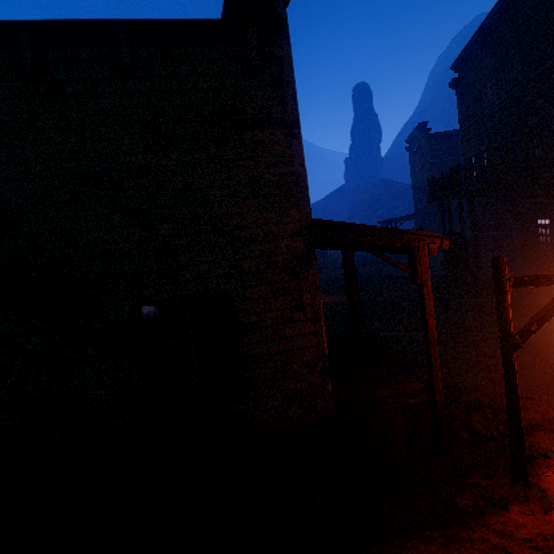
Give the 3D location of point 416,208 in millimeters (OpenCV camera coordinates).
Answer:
(16562, -8221, 49248)

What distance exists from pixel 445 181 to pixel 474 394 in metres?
13.0

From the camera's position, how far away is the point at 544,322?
18.9 ft

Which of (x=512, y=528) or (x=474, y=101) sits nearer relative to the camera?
(x=512, y=528)

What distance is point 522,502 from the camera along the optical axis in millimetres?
5888

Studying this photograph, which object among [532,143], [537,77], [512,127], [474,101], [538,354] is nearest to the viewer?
[538,354]

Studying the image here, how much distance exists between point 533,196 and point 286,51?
15702 mm

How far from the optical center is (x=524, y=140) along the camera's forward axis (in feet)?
58.2

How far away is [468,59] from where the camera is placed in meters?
23.0

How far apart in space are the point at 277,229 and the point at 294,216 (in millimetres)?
338

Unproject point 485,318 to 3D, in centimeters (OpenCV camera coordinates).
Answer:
(770, 149, 1550)

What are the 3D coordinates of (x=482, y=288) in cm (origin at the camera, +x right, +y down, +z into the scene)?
(880, 42, 1788)

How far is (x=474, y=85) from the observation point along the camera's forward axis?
74.4 ft

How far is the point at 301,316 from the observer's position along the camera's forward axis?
261 inches

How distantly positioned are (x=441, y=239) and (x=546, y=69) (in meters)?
13.1

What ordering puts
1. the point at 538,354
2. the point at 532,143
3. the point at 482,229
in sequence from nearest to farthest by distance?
the point at 538,354 < the point at 532,143 < the point at 482,229

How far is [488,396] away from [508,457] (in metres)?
2.66

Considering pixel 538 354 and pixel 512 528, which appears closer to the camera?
pixel 512 528

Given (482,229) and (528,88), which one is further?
(482,229)

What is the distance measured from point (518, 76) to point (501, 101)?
213 cm

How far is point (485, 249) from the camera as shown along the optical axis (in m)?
24.5

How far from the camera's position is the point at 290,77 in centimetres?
628

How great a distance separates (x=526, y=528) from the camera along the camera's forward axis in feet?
18.1
